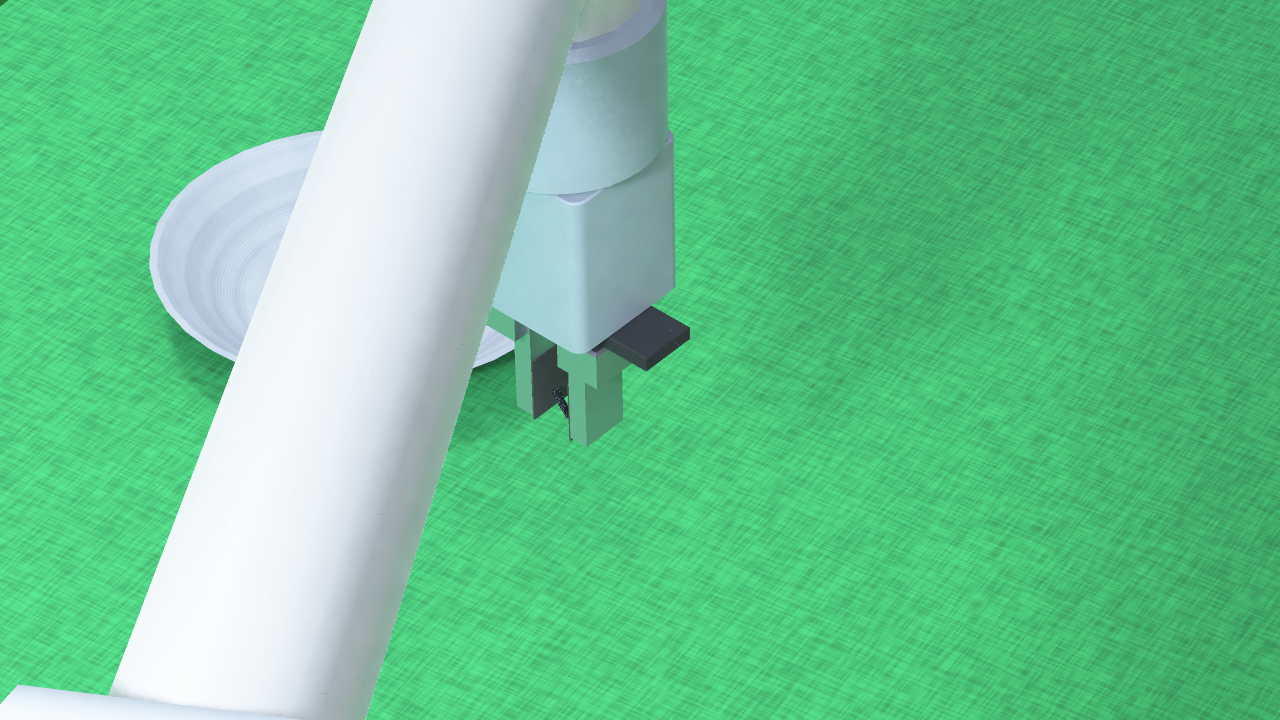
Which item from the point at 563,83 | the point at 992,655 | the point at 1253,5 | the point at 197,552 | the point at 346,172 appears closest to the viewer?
the point at 197,552

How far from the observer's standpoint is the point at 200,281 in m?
1.854

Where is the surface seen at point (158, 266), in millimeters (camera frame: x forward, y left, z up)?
(1843, 187, 36)

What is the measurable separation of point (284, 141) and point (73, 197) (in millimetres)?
89

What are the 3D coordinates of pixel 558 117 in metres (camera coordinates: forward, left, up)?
(1.451, 0.025, 0.074)

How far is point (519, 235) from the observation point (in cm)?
149.9

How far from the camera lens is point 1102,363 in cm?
184.8

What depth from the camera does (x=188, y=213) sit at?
1.875 m

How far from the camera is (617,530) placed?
1.763 m

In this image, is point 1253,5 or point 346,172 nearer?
point 346,172

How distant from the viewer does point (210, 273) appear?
1863 millimetres

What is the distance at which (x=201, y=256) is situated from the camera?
1866 mm

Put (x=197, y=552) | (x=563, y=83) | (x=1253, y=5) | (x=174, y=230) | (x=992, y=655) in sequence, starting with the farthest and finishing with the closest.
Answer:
1. (x=1253, y=5)
2. (x=174, y=230)
3. (x=992, y=655)
4. (x=563, y=83)
5. (x=197, y=552)

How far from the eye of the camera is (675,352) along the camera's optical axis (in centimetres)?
184.7

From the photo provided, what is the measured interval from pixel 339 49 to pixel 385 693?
404 millimetres

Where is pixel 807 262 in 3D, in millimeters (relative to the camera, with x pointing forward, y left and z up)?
(1895, -67, 39)

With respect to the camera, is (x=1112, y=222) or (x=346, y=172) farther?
(x=1112, y=222)

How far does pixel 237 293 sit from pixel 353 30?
0.641ft

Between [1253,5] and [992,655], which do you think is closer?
[992,655]

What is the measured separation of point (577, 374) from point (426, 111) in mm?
333

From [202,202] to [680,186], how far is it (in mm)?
197

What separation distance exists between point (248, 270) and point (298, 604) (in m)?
0.845

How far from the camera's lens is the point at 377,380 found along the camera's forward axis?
1.113m
